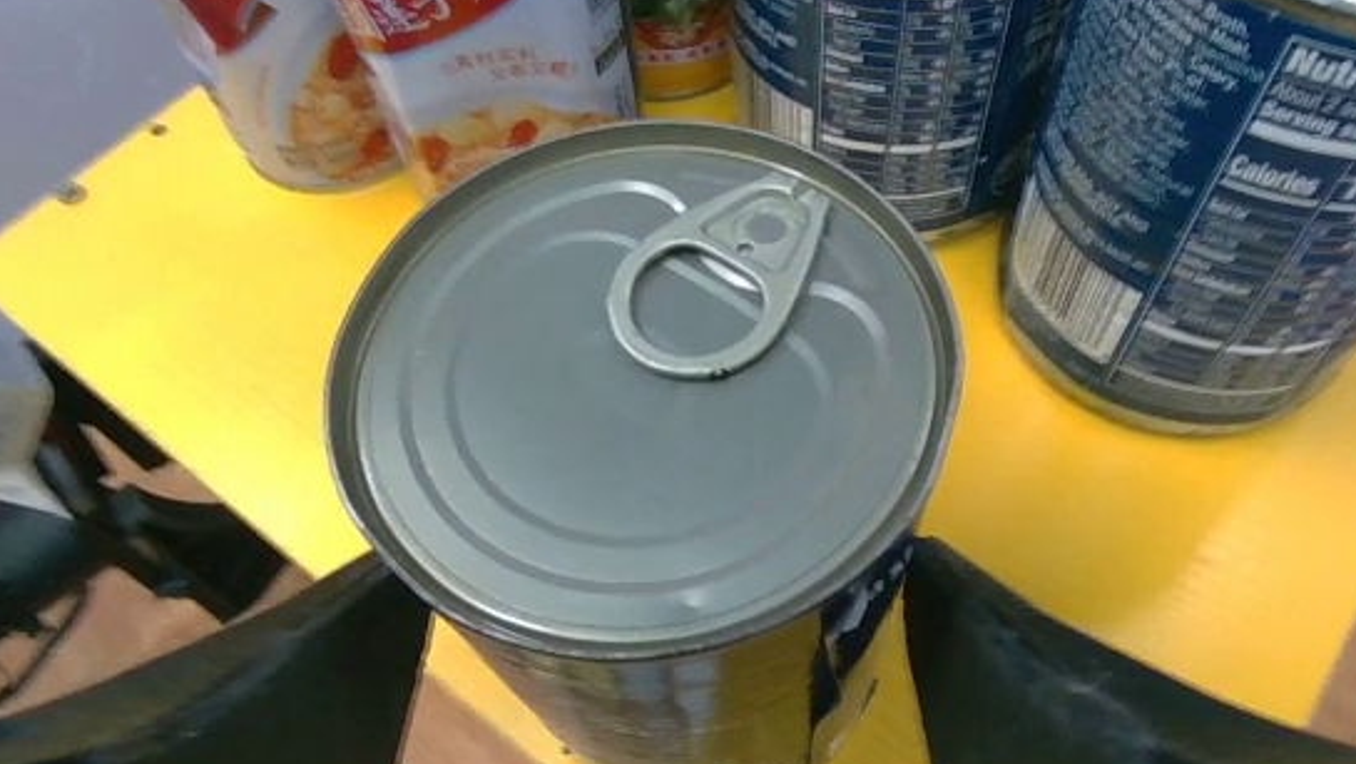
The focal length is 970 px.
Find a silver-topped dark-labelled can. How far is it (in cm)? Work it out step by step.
Location: (645, 377)
Endpoints: (466, 638), (900, 217)
Size in the image = √((900 − 466)² + (638 − 217)²) = 605 px
Actual size ≈ 6.8 cm
Distance = focal length × actual size / size in the image = 970 × 6.8 / 605 = 10.9 cm
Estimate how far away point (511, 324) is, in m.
0.111
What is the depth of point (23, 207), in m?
0.659
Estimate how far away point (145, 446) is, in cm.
50.8
